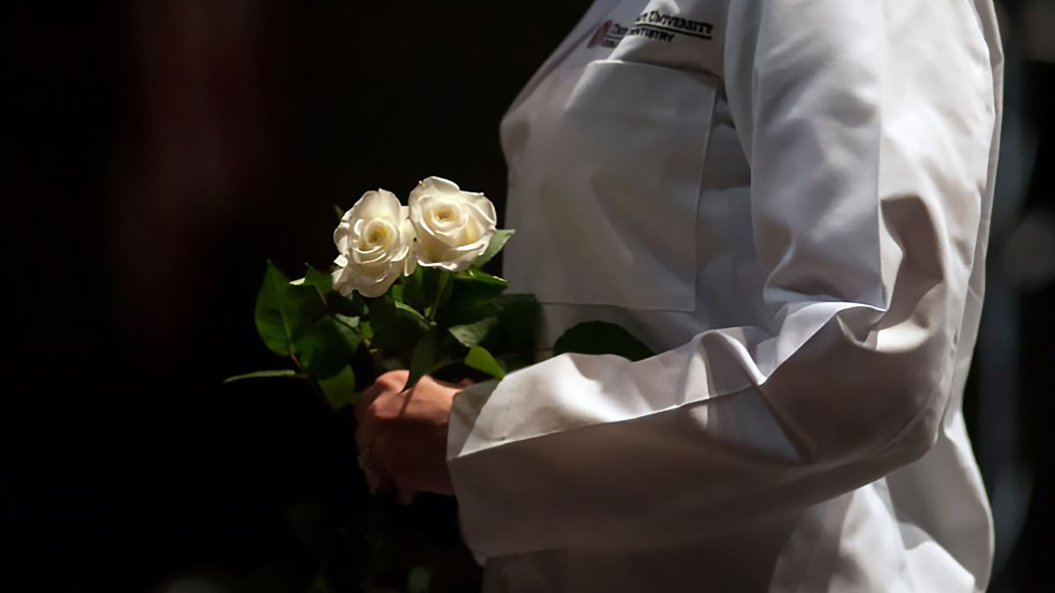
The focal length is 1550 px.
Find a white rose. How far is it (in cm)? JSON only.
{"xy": [372, 245], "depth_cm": 93.0}
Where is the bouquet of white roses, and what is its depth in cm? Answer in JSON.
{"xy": [412, 298], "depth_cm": 97.1}
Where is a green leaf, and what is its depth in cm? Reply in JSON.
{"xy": [602, 341], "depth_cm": 101.4}
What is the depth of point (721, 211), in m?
0.99
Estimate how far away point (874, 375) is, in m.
0.88
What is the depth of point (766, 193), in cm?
90.3
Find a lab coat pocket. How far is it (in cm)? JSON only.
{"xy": [626, 187], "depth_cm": 101.2}
